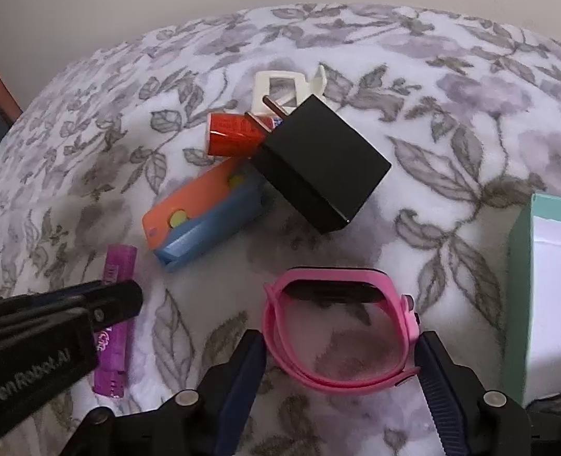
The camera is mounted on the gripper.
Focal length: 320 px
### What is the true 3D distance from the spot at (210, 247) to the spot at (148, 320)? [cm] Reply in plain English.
Close to 5.3 cm.

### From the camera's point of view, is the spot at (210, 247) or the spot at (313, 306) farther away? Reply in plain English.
It would be the spot at (210, 247).

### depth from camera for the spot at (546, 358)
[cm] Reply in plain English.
It's roughly 9.0 cm from the lens.

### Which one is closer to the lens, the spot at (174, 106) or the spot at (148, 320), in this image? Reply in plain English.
Looks like the spot at (148, 320).

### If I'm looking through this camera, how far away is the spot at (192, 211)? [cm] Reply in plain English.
It's roughly 15.9 cm from the lens.

